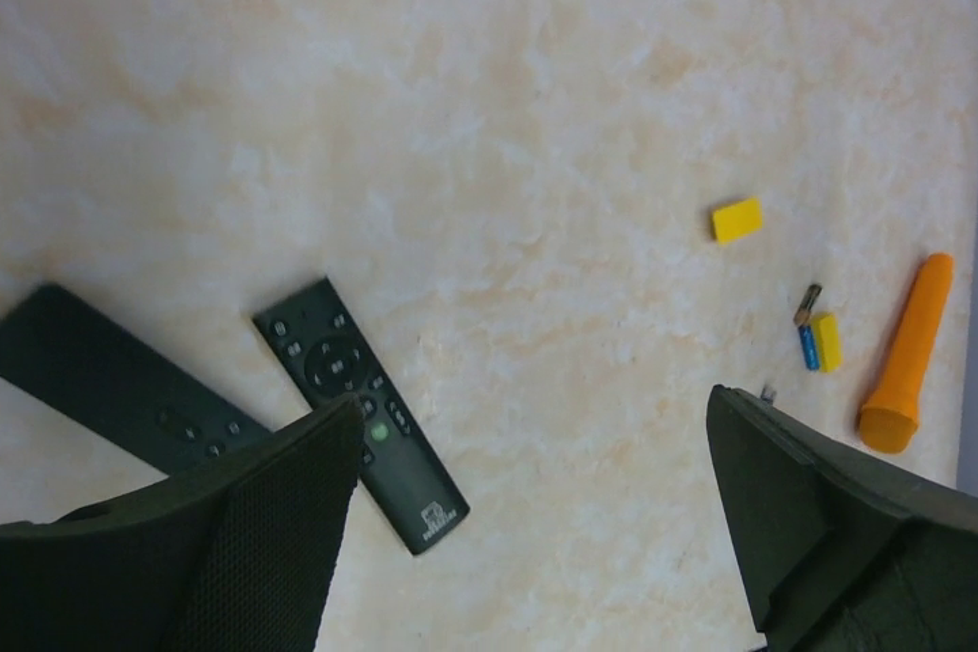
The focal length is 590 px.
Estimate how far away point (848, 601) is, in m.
0.085
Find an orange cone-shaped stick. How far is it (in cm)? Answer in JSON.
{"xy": [887, 417], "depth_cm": 54.9}
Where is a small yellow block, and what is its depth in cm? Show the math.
Pixel: (823, 325)
Endpoints: (822, 314), (832, 370)
Apparent size = √((832 - 822)² + (370 - 314)²) = 57 px
Real size ≈ 5.2 cm
Distance from the camera = focal length · real size / apparent size = 590 · 5.2 / 57 = 53.8 cm
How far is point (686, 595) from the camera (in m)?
0.449
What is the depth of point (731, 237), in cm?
43.9
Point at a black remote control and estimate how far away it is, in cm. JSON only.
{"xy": [307, 326], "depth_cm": 27.7}
